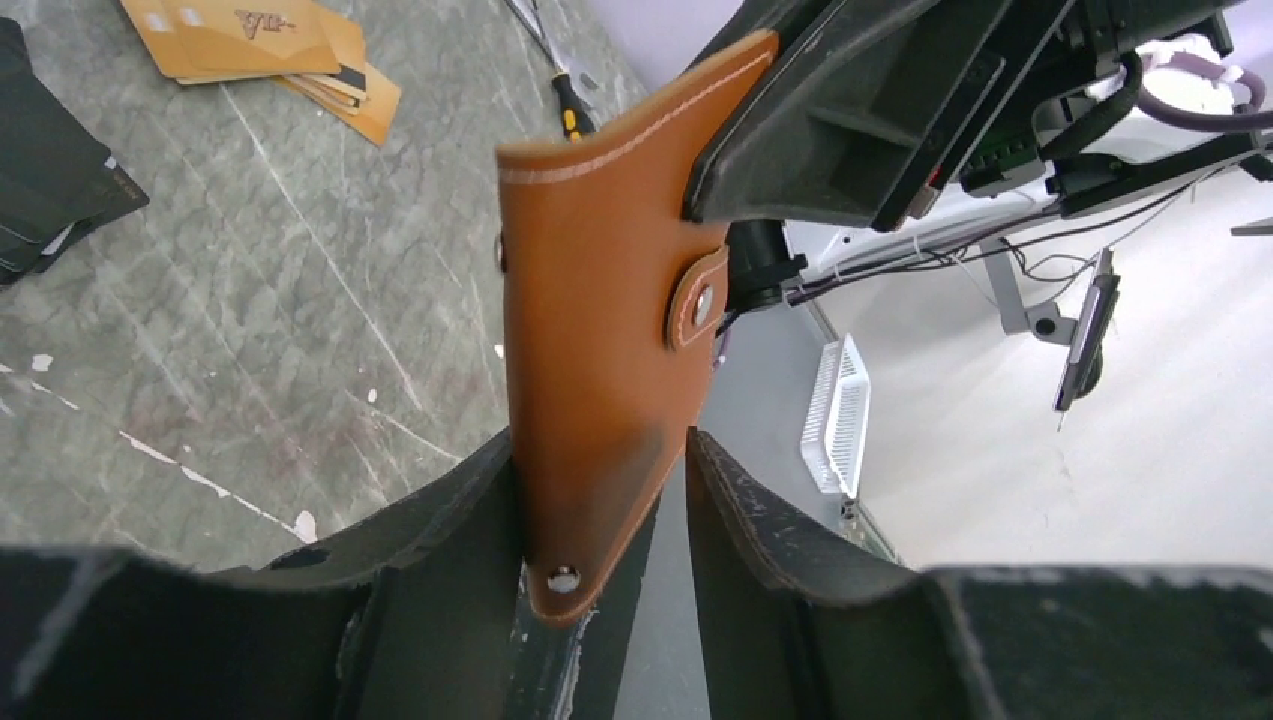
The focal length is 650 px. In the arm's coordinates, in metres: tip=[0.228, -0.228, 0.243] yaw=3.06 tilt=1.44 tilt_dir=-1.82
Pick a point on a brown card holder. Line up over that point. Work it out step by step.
Brown card holder: pixel (611, 266)
Going straight down, the gripper lands at: (608, 440)
Error right in the picture ~ -0.040 m
Error up in the picture ~ 0.010 m
Picture right, in the arm's axes = (cos(yaw), sin(yaw)) = (cos(3.06), sin(3.06)) = (-0.997, 0.082)
Picture up, in the arm's axes = (-sin(yaw), cos(yaw)) = (-0.082, -0.997)
Move = error right * picture right + error up * picture up = -0.040 * (-0.997, 0.082) + 0.010 * (-0.082, -0.997) = (0.039, -0.013) m
Target = tip + move = (0.228, -0.228) + (0.039, -0.013) = (0.267, -0.241) m
Distance to move = sqrt(0.039**2 + (-0.013)**2) = 0.041 m
Lined up before the move (within 0.02 m)? 0.041 >= 0.02, so no
